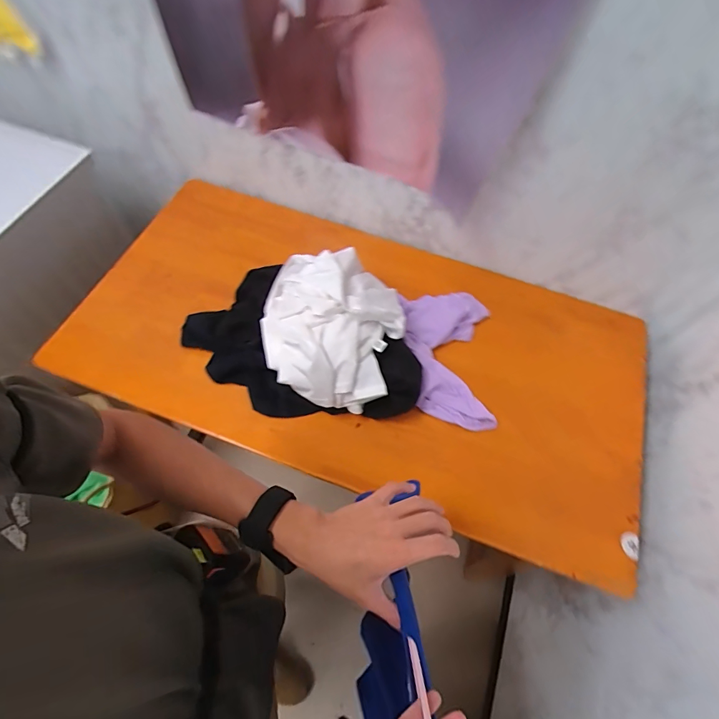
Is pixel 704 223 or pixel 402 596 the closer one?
pixel 402 596

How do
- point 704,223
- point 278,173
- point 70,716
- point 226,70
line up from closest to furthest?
point 70,716
point 704,223
point 226,70
point 278,173

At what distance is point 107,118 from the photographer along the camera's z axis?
0.979 meters

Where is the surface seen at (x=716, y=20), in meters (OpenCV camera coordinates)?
(0.442, -0.419, 0.501)

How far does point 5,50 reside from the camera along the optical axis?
910mm

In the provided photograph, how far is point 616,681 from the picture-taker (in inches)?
28.81

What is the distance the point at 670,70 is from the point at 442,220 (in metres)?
0.414

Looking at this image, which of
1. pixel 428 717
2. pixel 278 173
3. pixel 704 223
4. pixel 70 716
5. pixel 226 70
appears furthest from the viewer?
pixel 278 173

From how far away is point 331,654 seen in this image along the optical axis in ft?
3.937

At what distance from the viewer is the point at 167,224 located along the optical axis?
96.8 cm

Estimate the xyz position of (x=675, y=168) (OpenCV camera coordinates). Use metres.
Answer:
(0.510, -0.309, 0.654)

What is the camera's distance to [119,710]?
0.237 meters

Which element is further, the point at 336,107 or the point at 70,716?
the point at 336,107

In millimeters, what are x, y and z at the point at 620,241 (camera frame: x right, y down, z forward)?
(517, -233, 803)

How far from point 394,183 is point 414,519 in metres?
0.694

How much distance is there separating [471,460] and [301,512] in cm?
46.2

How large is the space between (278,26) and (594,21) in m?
0.471

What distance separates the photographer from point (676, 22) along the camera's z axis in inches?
20.11

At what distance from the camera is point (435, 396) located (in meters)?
0.776

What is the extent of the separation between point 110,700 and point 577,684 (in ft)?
3.148

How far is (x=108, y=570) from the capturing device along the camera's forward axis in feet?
0.841

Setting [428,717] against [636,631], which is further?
[636,631]

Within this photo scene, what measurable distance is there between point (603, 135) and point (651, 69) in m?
0.098
